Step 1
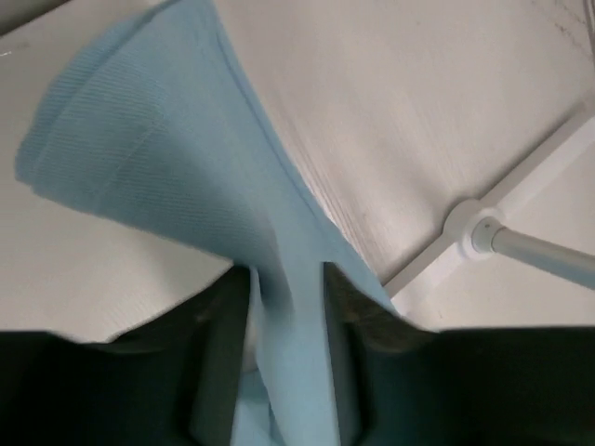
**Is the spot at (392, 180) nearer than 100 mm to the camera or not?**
no

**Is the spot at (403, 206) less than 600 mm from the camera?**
yes

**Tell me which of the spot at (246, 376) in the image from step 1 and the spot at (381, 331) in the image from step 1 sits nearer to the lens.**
the spot at (381, 331) in the image from step 1

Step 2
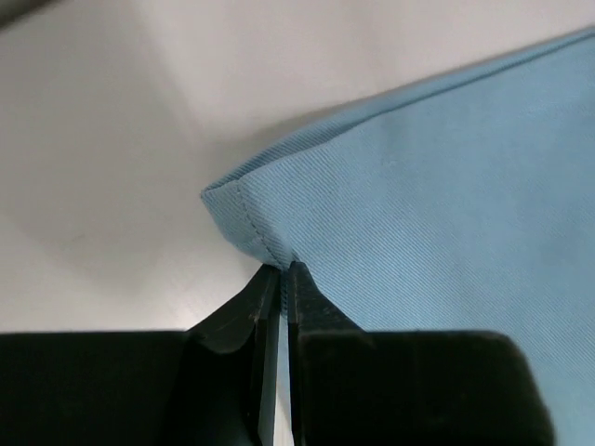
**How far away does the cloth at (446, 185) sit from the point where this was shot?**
166 mm

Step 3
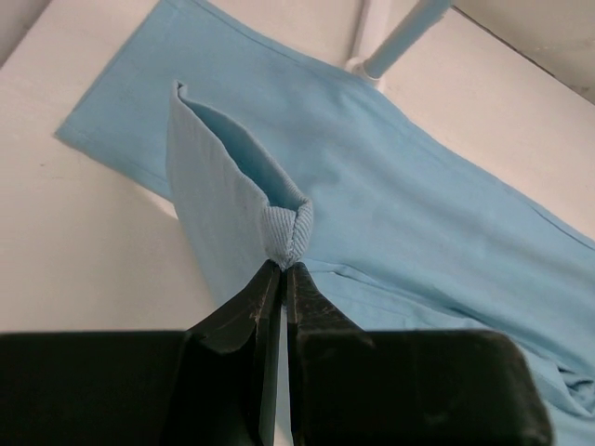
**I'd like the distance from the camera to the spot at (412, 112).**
472 mm

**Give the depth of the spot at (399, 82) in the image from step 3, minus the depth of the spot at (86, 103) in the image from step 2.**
339 mm

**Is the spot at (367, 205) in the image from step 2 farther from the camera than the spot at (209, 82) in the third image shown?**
no

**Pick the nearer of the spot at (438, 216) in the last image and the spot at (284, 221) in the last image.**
the spot at (284, 221) in the last image

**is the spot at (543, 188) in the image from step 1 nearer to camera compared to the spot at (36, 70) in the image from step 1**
no

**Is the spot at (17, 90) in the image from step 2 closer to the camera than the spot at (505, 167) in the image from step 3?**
yes

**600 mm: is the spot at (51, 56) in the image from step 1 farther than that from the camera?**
no

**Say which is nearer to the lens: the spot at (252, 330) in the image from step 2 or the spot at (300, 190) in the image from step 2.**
the spot at (252, 330) in the image from step 2

